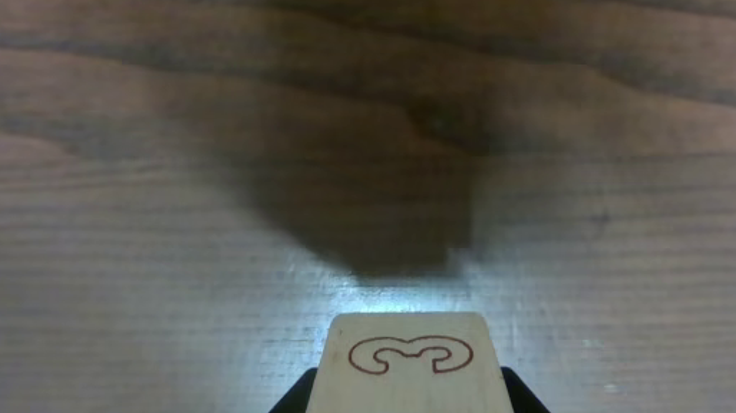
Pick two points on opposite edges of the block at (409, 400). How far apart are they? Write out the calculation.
Actual span: about 3.0 cm
Edges: (310, 400), (508, 400)
Apparent span = 508 - 310 = 198 px
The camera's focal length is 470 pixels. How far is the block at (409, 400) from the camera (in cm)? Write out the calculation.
Distance = focal length * actual span / apparent span = 470 * 3.0 / 198 = 7.1 cm
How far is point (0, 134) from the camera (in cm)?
10.5
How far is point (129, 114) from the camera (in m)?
0.104
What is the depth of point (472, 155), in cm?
11.0
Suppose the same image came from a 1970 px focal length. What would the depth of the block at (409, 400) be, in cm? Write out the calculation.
Distance = focal length * actual span / apparent span = 1970 * 3.0 / 198 = 29.8 cm
